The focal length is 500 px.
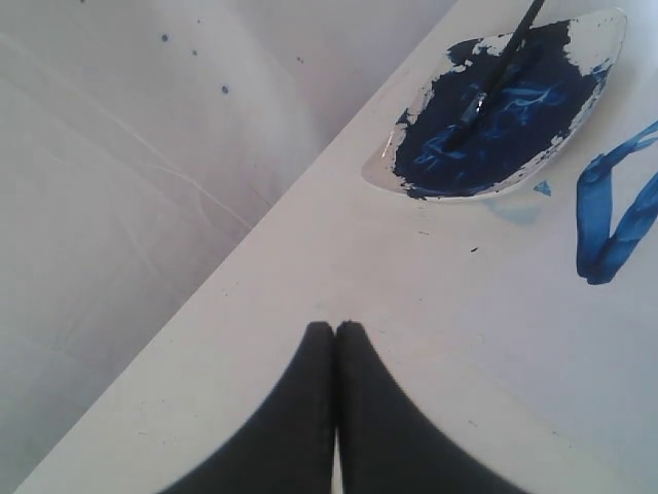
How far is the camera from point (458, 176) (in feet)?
1.617

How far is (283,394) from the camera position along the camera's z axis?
0.084m

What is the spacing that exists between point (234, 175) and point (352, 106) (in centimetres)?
22.5

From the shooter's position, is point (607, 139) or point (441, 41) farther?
point (441, 41)

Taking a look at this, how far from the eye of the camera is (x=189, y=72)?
70.5cm

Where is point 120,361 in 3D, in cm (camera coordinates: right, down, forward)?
(-32.0, 21.2, 78.7)

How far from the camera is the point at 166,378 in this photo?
1.960ft

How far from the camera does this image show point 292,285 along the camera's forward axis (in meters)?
0.564

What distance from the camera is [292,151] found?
0.811 metres

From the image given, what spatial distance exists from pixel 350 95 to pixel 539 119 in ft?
1.329

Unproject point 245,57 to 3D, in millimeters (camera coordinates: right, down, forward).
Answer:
(-119, -240, 732)

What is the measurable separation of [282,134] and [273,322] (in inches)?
13.97

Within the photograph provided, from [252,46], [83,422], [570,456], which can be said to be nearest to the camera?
[570,456]

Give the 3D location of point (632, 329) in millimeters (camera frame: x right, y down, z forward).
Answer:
(183, 63, 307)

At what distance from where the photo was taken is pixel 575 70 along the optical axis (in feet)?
1.585

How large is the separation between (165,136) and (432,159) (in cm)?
38.6

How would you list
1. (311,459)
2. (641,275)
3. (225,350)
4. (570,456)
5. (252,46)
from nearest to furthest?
(311,459) → (570,456) → (641,275) → (225,350) → (252,46)

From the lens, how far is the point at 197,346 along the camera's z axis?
23.65 inches

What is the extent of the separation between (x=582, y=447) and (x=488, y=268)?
6.02 inches

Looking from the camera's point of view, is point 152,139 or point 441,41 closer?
point 152,139

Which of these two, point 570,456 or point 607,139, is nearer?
point 570,456

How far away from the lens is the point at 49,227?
681mm

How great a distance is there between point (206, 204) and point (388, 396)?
71.9 cm
